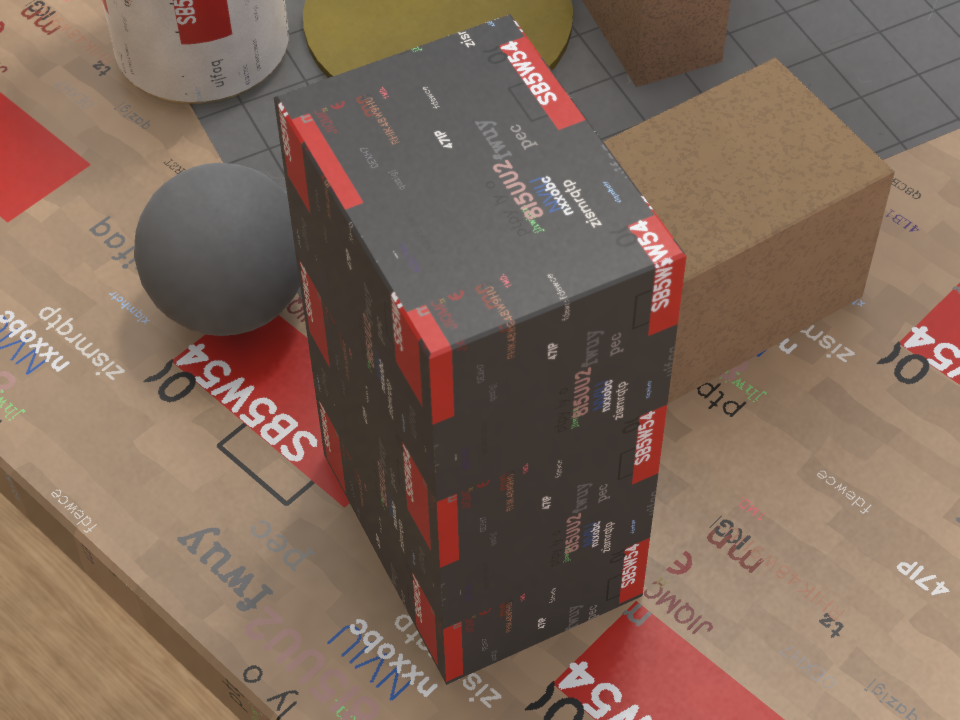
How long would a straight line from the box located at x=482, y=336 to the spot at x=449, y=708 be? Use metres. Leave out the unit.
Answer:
0.164
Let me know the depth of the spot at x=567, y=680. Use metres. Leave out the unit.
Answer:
0.540
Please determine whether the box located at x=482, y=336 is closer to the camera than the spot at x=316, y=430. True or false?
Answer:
true
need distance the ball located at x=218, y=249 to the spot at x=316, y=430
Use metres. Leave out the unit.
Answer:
0.067
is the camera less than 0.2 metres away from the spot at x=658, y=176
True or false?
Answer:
false
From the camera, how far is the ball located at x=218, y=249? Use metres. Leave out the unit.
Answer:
0.573
